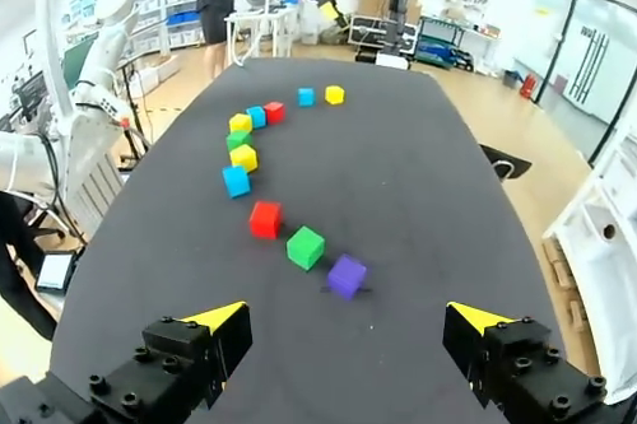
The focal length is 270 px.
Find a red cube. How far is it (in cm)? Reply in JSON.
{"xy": [265, 218], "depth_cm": 29.6}
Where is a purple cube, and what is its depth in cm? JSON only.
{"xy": [347, 275], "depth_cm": 26.2}
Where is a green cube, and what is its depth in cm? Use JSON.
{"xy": [305, 247], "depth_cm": 27.8}
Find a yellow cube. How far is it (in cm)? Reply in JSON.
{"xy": [242, 157], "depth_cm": 36.7}
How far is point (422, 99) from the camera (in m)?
0.645
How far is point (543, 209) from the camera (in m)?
1.636
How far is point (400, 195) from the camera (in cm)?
39.1
